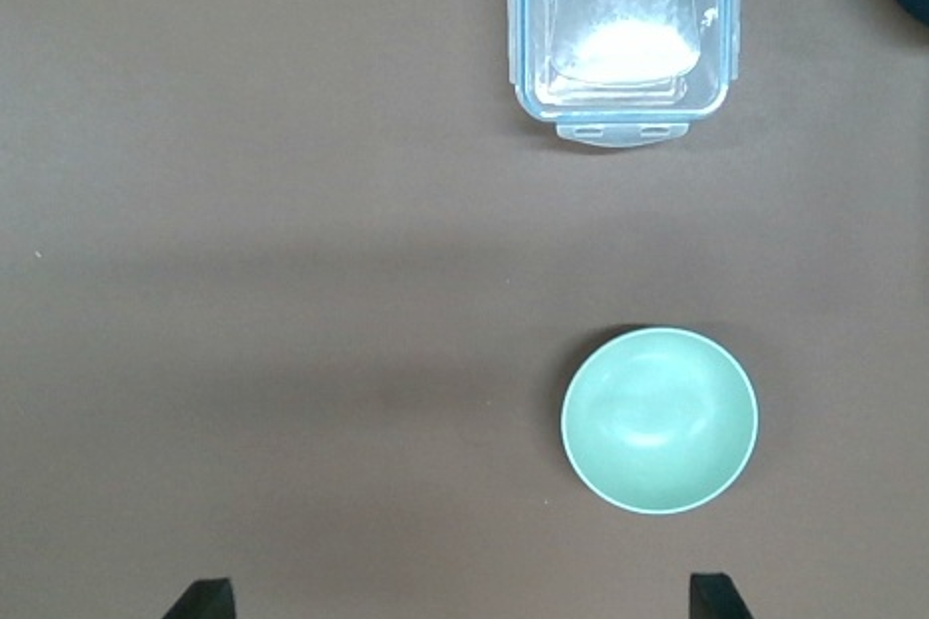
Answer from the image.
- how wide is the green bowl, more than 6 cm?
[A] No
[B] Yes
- [B] Yes
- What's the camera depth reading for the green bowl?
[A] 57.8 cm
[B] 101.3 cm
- [A] 57.8 cm
